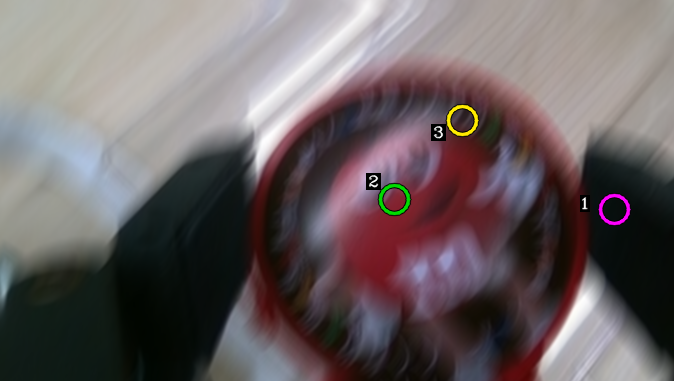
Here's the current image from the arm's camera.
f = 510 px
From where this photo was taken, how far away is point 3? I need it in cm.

9.1 cm.

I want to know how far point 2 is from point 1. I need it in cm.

4.0 cm.

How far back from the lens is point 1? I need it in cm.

8.7 cm.

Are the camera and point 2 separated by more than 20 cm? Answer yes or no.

No.

